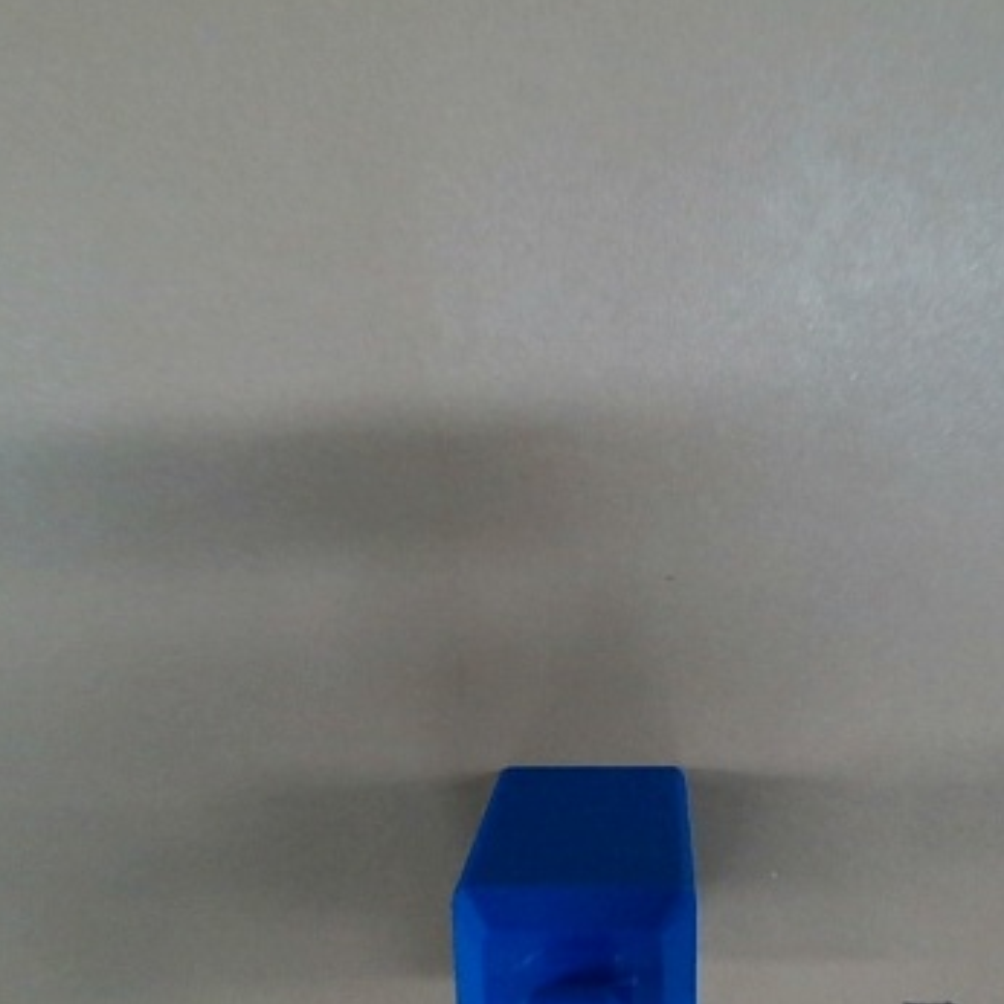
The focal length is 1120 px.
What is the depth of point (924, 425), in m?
0.26
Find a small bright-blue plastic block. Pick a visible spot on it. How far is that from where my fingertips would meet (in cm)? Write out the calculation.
Where the fingertips would meet: pixel (581, 1001), depth ≈ 15.5 cm
Small bright-blue plastic block: pixel (575, 889), depth ≈ 20.8 cm
Forward = object depth − fingertip depth = 20.8 − 15.5 = 5.3 cm
Right of the fingertips ≈ -0.4 cm
Down from the fingertips ≈ -0.3 cm
Straight-line distance = √(forward² + right² + down²) = √(5.3² + (-0.4)² + (-0.3)²) = 5.3 cm
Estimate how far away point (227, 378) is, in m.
0.26
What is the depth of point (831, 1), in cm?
23.7
